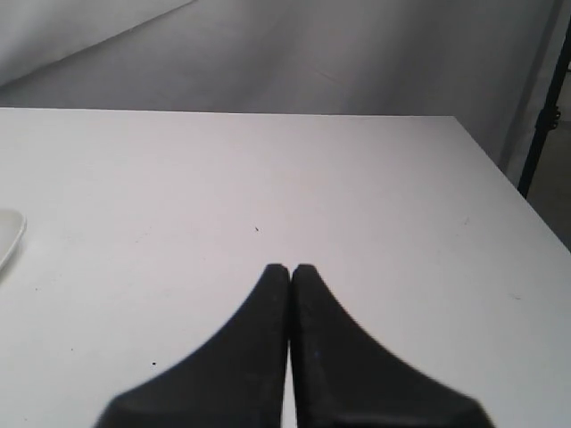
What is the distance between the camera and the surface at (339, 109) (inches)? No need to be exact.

35 inches, roughly.

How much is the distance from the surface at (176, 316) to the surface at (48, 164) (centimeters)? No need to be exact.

They're about 29 centimeters apart.

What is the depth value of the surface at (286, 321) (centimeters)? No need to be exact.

Depth: 10 centimeters.

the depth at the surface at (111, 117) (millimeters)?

That's 634 millimeters.

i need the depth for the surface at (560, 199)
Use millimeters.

I'd estimate 807 millimeters.

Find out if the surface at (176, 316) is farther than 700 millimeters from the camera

No

